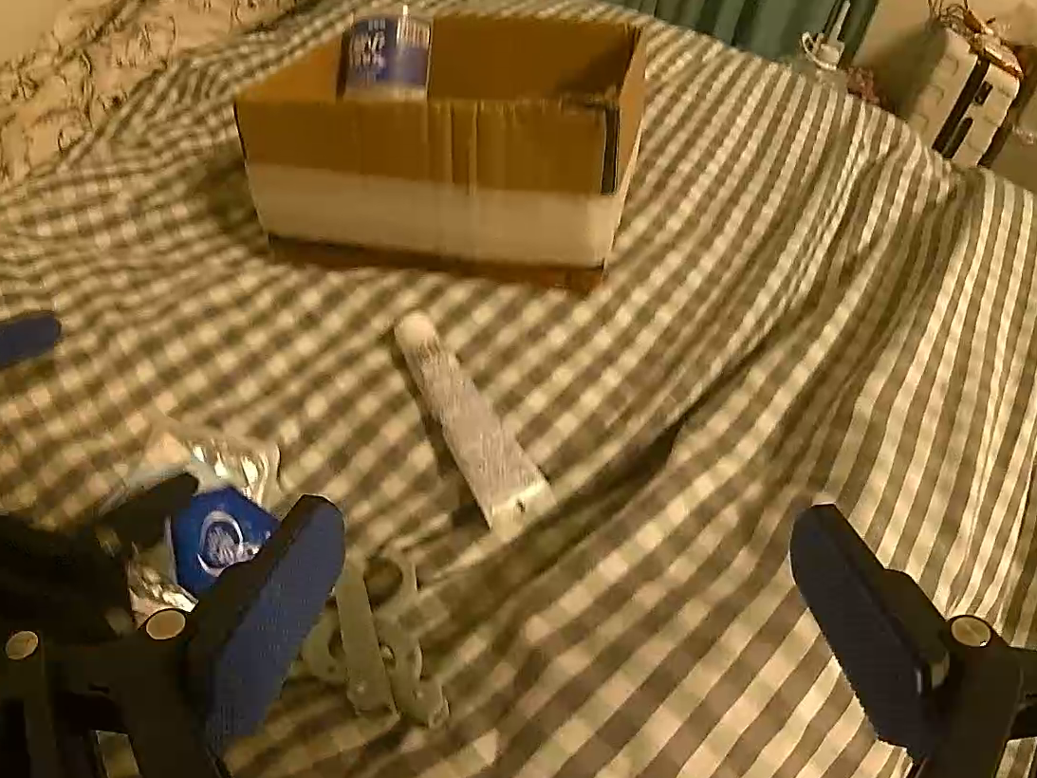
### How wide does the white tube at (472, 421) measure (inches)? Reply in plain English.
In reality, the white tube at (472, 421) is 1.2 in wide.

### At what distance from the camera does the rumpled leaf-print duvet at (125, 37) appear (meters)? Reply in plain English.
The z-distance from the camera to the rumpled leaf-print duvet at (125, 37) is 0.439 m.

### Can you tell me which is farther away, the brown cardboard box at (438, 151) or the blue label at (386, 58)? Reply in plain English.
Looking at the brown cardboard box at (438, 151) and the blue label at (386, 58), the one further back is the blue label.

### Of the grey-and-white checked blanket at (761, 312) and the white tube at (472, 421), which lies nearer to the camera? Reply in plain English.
In the depth comparison of the grey-and-white checked blanket at (761, 312) and the white tube at (472, 421), the closer one is the white tube.

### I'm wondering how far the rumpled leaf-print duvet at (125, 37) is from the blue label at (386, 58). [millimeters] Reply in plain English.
The blue label at (386, 58) and the rumpled leaf-print duvet at (125, 37) sit about 402 mm from each other.

